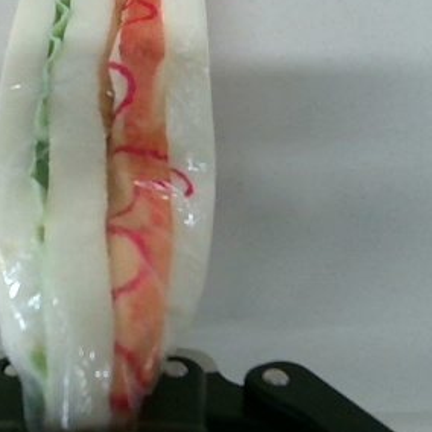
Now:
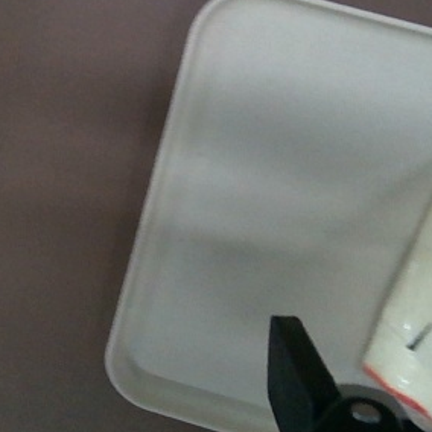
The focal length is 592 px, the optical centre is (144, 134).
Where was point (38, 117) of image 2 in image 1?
out of view
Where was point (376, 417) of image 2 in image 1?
on the gripper
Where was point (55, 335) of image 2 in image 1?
out of view
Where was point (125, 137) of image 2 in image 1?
out of view
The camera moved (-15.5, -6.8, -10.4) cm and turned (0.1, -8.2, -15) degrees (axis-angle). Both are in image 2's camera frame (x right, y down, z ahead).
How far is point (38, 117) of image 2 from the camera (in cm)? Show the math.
In image 1: out of view, so can't triangulate
Depth by eye ≈ 34.5 cm
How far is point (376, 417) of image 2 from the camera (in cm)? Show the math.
In image 1: it moves with the camera, so can't triangulate
Depth by eye ≈ 10.1 cm
